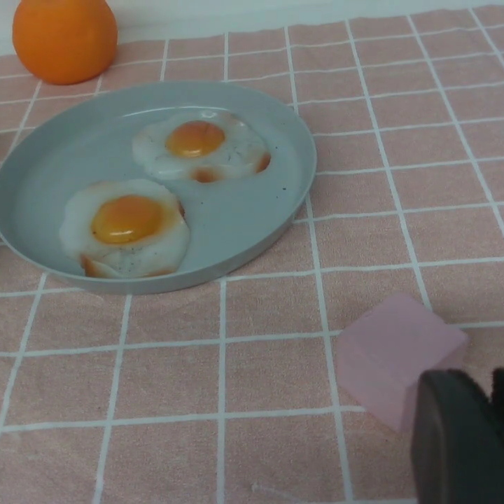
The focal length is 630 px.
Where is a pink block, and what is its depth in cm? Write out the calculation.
Position in the image: (392, 351)
Endpoints: (359, 402), (431, 310)
Span in pixels = √((431 - 359)² + (402 - 310)²) = 117 px
Real span ≈ 4.7 cm
Depth = focal length · real span / span in pixels = 630 · 4.7 / 117 = 25.3 cm
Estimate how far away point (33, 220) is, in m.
0.364
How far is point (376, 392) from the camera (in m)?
0.244
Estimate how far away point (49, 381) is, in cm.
28.8
